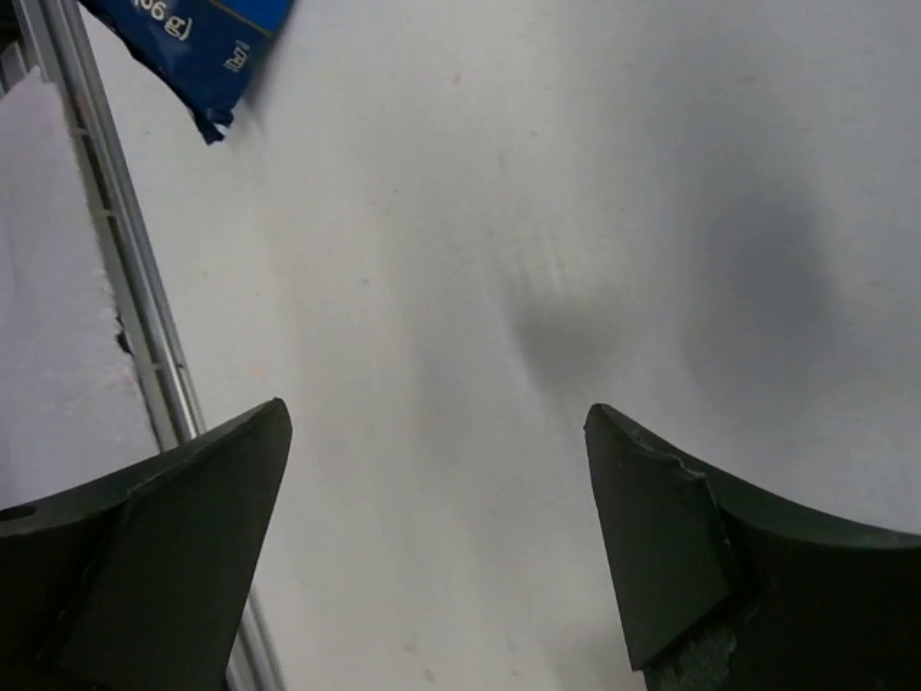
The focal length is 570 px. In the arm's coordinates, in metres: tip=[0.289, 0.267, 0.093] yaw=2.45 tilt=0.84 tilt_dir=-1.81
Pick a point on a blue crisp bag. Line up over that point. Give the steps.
Blue crisp bag: at (203, 46)
Going straight down, the gripper lands at: (532, 369)
Gap right in the image ≈ -0.128 m
Gap up in the image ≈ 0.125 m
Image right, in the arm's axes = (cos(yaw), sin(yaw)) = (cos(2.45), sin(2.45)) = (-0.770, 0.638)
Image up, in the arm's axes = (-sin(yaw), cos(yaw)) = (-0.638, -0.770)
Move = gap right * image right + gap up * image up = -0.128 * (-0.770, 0.638) + 0.125 * (-0.638, -0.770) = (0.019, -0.178) m
Goal = tip + move = (0.289, 0.267) + (0.019, -0.178) = (0.308, 0.089) m
Length of the move = sqrt(0.019^2 + (-0.178)^2) = 0.179 m
Lined up already (within 0.02 m)? 0.179 >= 0.02, so no
